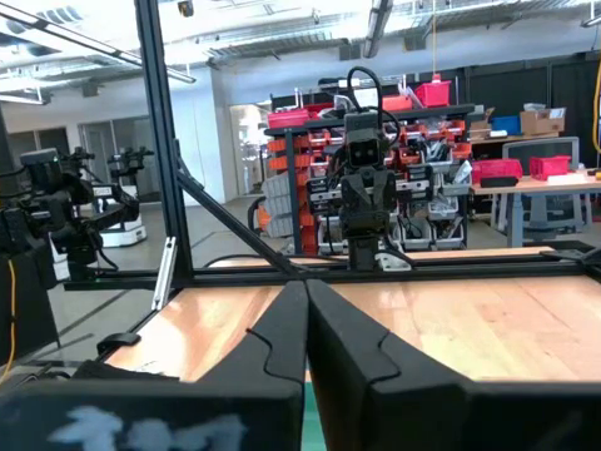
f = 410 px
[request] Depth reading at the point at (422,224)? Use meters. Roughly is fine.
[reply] approx. 2.3 metres
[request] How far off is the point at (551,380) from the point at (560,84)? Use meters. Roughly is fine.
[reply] approx. 4.4 metres
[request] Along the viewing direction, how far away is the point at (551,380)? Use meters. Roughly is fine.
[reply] approx. 0.4 metres
